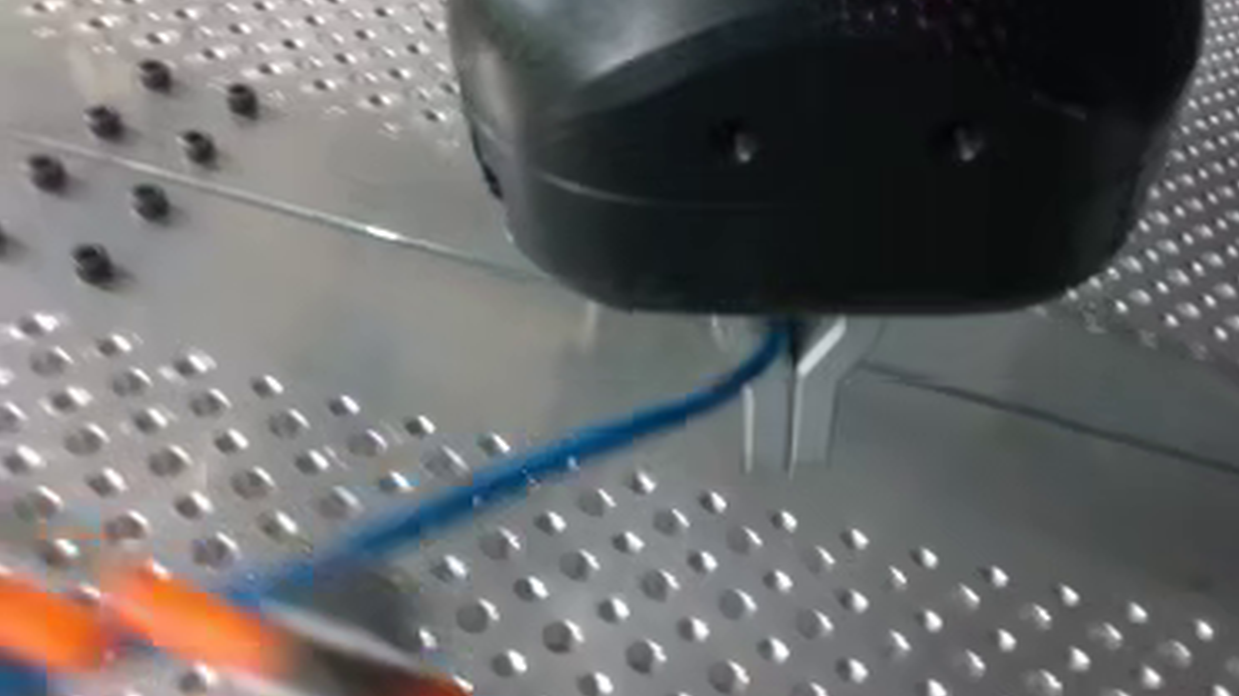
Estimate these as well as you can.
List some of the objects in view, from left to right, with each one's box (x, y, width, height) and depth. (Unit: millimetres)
small black cylinder: [27, 153, 40, 40], 296 mm
small black cylinder: [73, 243, 40, 43], 278 mm
small black cylinder: [87, 107, 36, 33], 317 mm
small black cylinder: [130, 183, 40, 37], 299 mm
small black cylinder: [140, 60, 33, 33], 340 mm
small black cylinder: [180, 130, 36, 37], 320 mm
small black cylinder: [226, 83, 34, 34], 340 mm

